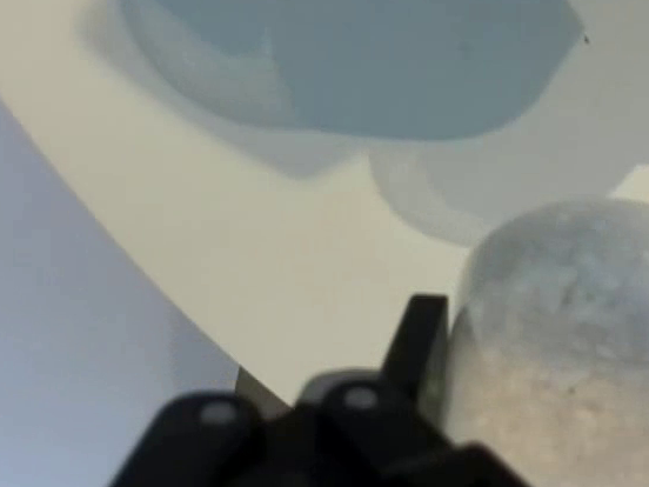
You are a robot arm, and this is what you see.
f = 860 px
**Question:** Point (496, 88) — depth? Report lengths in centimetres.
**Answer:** 21.6 centimetres.

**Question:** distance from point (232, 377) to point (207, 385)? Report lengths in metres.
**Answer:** 0.048 metres.

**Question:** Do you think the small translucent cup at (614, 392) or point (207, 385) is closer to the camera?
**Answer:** The small translucent cup at (614, 392).

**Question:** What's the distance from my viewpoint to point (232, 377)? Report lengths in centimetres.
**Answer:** 138.0 centimetres.

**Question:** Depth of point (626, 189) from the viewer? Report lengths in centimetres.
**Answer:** 23.8 centimetres.

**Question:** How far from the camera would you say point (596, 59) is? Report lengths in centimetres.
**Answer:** 20.3 centimetres.

